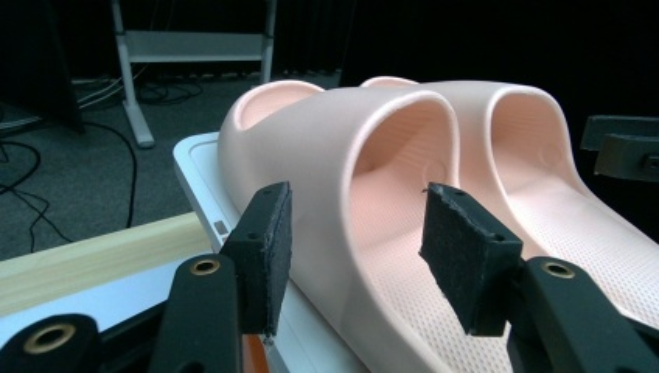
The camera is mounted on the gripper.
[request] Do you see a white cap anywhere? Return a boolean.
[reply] false
